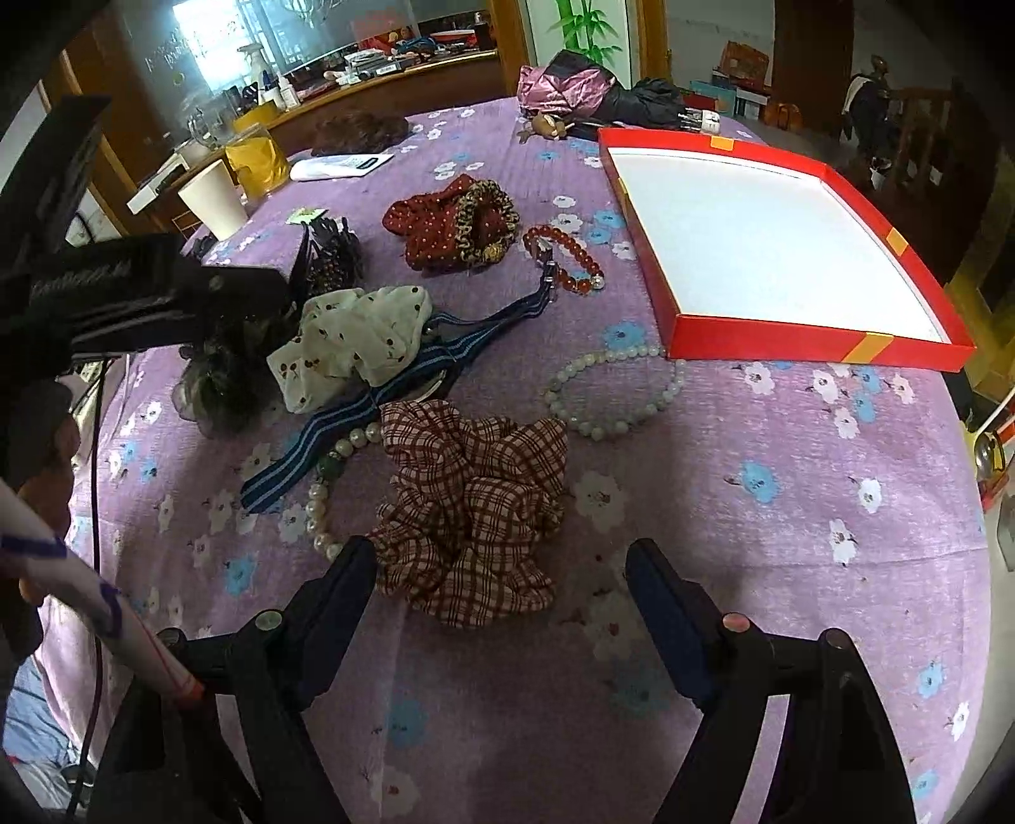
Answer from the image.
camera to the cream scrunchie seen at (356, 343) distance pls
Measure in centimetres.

I'd estimate 17.7 centimetres.

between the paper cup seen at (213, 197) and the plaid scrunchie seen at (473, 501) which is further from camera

The paper cup lies farther out.

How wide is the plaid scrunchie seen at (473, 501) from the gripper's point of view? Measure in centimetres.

About 6.7 centimetres across.

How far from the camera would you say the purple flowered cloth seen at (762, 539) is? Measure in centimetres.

Maybe 13.3 centimetres.

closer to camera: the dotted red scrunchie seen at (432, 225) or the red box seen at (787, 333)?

It's the red box.

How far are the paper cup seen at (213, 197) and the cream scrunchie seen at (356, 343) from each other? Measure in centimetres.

Around 42.4 centimetres.

